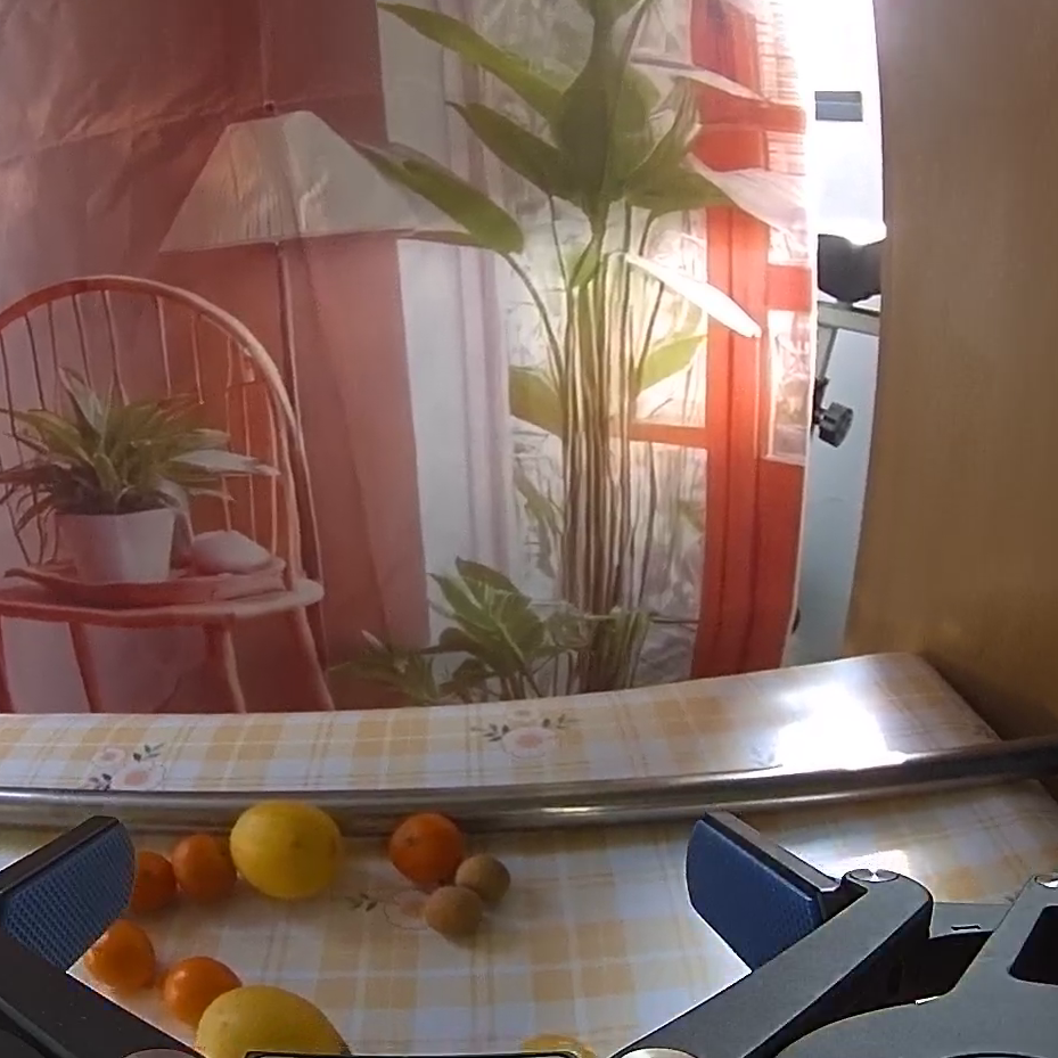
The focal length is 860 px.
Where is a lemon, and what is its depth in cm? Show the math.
Pixel: (286, 850)
Edge pixels: (229, 851), (345, 851)
Size in pixels = 345 − 229 = 116 px
Actual size ≈ 6.2 cm
Depth = focal length × actual size ÷ size in pixels = 860 × 6.2 ÷ 116 = 46.0 cm
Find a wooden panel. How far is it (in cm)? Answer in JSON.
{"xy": [1051, 339], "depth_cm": 44.7}
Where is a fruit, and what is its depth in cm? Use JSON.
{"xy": [484, 878], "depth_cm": 42.9}
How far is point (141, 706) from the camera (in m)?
0.984
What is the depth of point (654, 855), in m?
0.453
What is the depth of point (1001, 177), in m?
0.428
